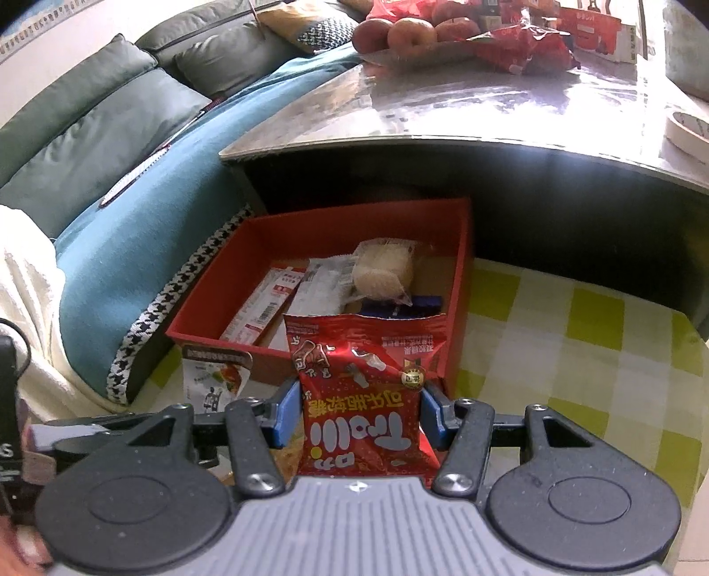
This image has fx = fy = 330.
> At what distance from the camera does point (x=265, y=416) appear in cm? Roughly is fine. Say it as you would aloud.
Ten centimetres
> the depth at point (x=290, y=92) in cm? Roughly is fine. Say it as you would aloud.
Fifty-one centimetres
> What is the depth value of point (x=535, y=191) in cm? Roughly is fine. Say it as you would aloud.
Twenty-three centimetres
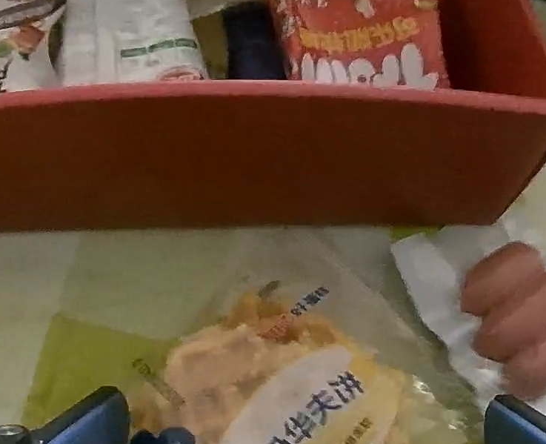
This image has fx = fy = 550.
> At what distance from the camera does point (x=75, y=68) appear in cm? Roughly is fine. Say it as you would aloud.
Twenty-one centimetres
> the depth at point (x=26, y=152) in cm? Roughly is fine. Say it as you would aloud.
Fifteen centimetres
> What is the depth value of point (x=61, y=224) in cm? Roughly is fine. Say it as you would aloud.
Nineteen centimetres
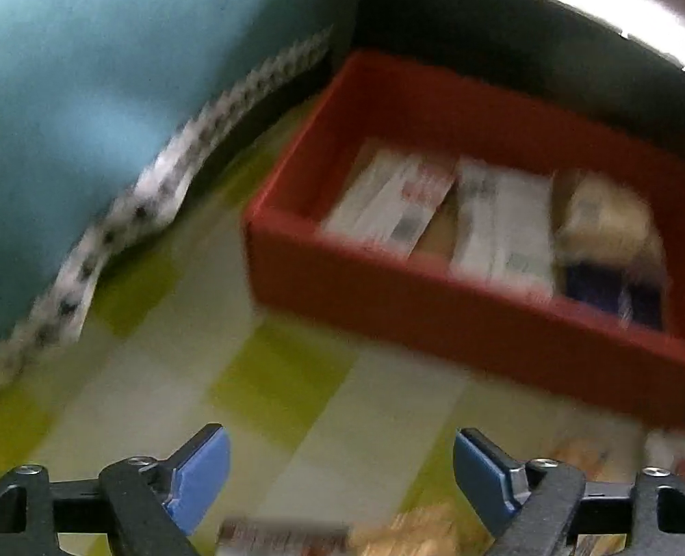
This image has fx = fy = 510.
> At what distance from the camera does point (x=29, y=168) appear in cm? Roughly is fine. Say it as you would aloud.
Eighteen centimetres
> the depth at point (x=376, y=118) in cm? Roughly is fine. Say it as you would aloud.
Thirty-six centimetres
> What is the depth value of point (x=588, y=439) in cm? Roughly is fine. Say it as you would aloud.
Twenty-five centimetres
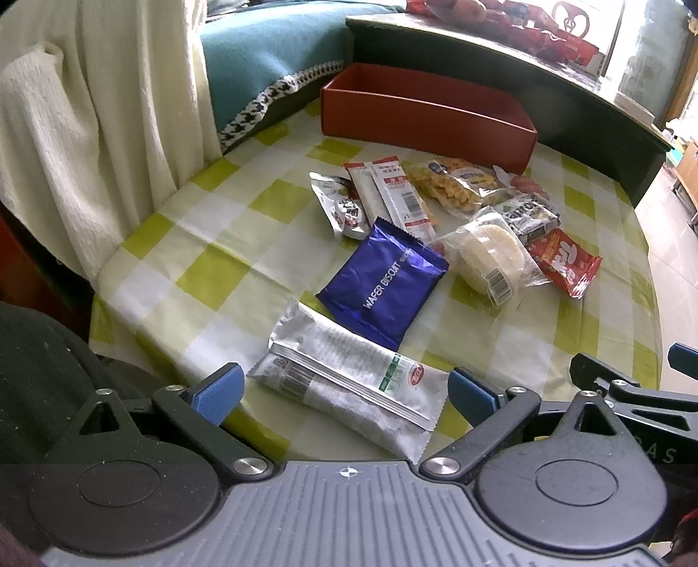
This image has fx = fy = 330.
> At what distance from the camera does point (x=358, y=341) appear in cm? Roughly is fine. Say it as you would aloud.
Twenty-four centimetres
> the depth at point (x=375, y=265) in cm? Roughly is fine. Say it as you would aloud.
Twenty-seven centimetres
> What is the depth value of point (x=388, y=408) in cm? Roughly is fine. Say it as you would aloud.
Twenty-one centimetres
